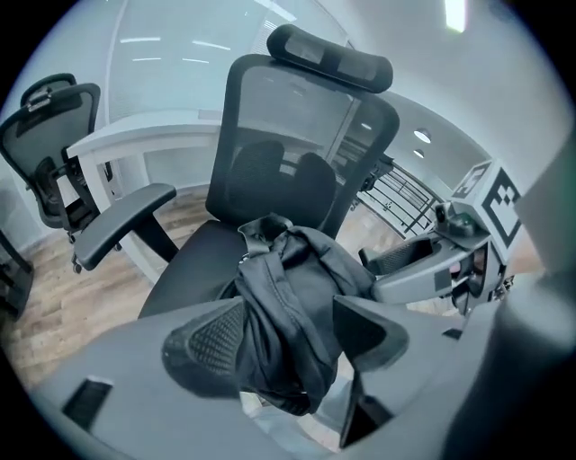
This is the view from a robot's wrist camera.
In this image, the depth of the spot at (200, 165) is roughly 43.7 inches.
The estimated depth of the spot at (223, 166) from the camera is 13.8 inches.
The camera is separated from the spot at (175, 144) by 11.1 inches.
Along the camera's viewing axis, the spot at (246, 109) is 11.6 inches out.
